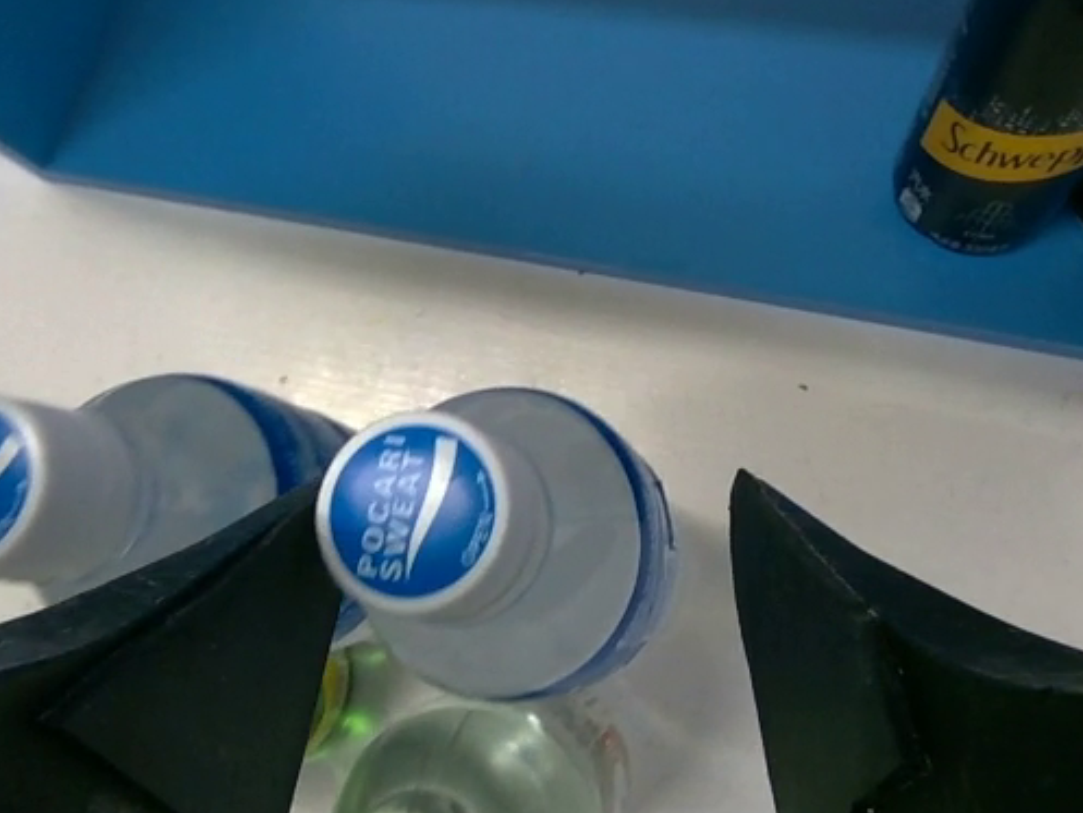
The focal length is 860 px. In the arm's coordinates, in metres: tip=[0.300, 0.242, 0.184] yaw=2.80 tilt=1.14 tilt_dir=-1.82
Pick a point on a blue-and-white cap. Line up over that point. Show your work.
Blue-and-white cap: pixel (430, 511)
Where the gripper would land: (537, 499)
Error right in the picture ≈ -0.007 m
Error up in the picture ≈ -0.006 m
Picture right, in the arm's axes = (cos(yaw), sin(yaw)) = (cos(2.80), sin(2.80)) = (-0.942, 0.335)
Picture up, in the arm's axes = (-sin(yaw), cos(yaw)) = (-0.335, -0.942)
Move = error right * picture right + error up * picture up = -0.007 * (-0.942, 0.335) + (-0.006) * (-0.335, -0.942) = (0.009, 0.003) m
Target = tip + move = (0.300, 0.242) + (0.009, 0.003) = (0.309, 0.245) m
Distance to move = sqrt(0.009^2 + 0.003^2) = 0.009 m
Lined up to begin with (within 0.02 m)? 0.009 < 0.02, so yes
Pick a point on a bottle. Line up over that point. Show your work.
Bottle: pixel (497, 532)
Where the gripper would land: (537, 499)
Error right in the picture ≈ 0.003 m
Error up in the picture ≈ -0.008 m
Picture right, in the arm's axes = (cos(yaw), sin(yaw)) = (cos(2.80), sin(2.80)) = (-0.942, 0.335)
Picture up, in the arm's axes = (-sin(yaw), cos(yaw)) = (-0.335, -0.942)
Move = error right * picture right + error up * picture up = 0.003 * (-0.942, 0.335) + (-0.008) * (-0.335, -0.942) = (0.000, 0.009) m
Target = tip + move = (0.300, 0.242) + (0.000, 0.009) = (0.300, 0.251) m
Distance to move = sqrt(0.000^2 + 0.009^2) = 0.009 m
Lined up to begin with (within 0.02 m)? 0.009 < 0.02, so yes
